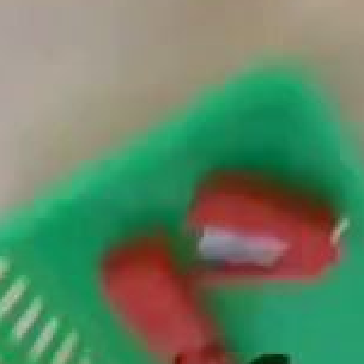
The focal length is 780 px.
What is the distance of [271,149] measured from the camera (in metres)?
0.203

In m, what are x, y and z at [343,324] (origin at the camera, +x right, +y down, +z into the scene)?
(0.047, 0.042, 0.222)

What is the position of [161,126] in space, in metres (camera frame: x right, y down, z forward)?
(-0.004, -0.014, 0.207)

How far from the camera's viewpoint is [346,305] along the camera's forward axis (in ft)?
0.721

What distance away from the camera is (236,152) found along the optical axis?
20.5 cm

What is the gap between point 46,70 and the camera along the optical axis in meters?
0.206

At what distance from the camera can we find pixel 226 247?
0.203m

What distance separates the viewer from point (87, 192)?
0.697ft

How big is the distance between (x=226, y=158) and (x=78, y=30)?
4.7cm

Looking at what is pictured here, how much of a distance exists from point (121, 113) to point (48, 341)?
66mm

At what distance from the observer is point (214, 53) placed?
0.197 m

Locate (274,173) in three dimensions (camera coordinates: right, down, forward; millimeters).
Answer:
(25, -2, 205)

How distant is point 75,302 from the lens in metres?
0.228

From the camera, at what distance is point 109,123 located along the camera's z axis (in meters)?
0.209
